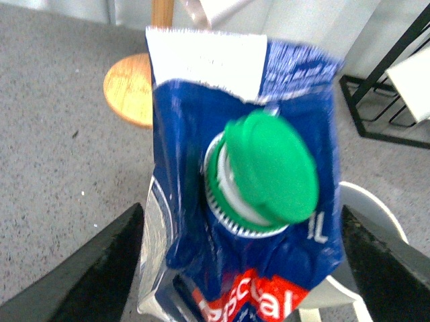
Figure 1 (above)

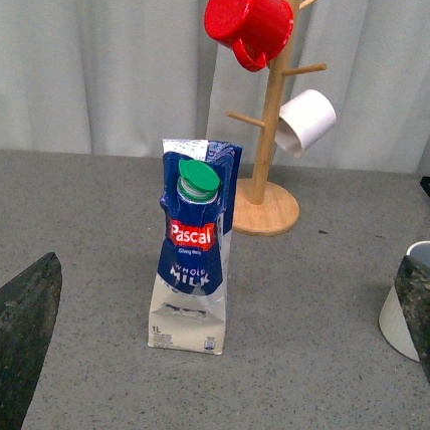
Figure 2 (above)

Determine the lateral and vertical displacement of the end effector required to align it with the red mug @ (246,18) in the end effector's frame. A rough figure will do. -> Right 5 cm, then up 2 cm
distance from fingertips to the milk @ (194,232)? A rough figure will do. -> About 20 cm
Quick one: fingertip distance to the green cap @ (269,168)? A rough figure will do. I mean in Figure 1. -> About 5 cm
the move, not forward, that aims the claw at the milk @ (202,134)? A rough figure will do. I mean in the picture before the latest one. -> Left 1 cm, then up 4 cm
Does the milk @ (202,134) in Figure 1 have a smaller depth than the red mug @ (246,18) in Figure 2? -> Yes
